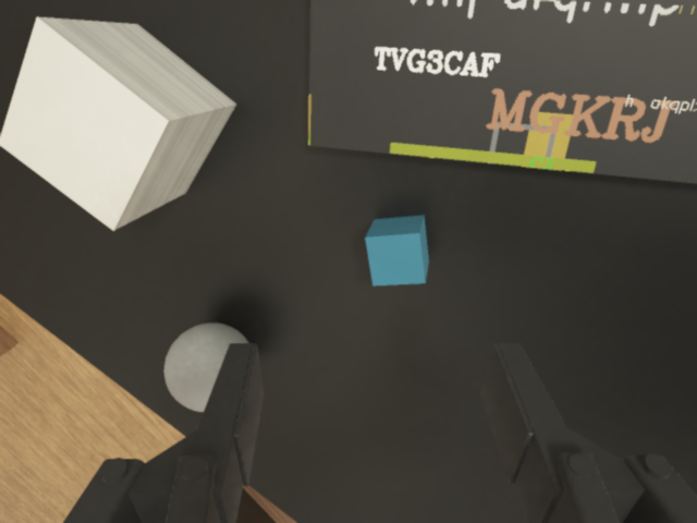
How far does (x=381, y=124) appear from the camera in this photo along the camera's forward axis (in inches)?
6.32

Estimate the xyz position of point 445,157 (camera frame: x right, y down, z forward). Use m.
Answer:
(0.034, -0.036, 0.160)

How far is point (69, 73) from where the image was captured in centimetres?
13.9

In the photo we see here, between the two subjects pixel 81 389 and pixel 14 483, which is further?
pixel 14 483

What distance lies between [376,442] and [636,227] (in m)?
0.155

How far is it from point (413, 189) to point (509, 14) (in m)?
0.065

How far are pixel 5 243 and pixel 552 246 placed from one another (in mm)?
260

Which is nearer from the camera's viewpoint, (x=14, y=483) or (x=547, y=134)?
(x=547, y=134)

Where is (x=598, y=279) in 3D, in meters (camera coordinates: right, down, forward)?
(0.095, 0.007, 0.176)

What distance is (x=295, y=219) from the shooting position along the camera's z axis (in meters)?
0.194

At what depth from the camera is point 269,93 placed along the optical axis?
175 millimetres

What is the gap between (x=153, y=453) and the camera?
1450mm

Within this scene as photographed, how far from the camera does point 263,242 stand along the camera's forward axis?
202 mm

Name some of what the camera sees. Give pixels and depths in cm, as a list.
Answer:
- cube (398,251): 16.8 cm
- ball (198,362): 19.3 cm
- block (111,117): 14.2 cm

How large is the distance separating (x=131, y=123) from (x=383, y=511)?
0.231 meters

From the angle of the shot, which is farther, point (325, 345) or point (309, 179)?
point (325, 345)

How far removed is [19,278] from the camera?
0.802 ft

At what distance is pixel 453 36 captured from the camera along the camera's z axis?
145 millimetres
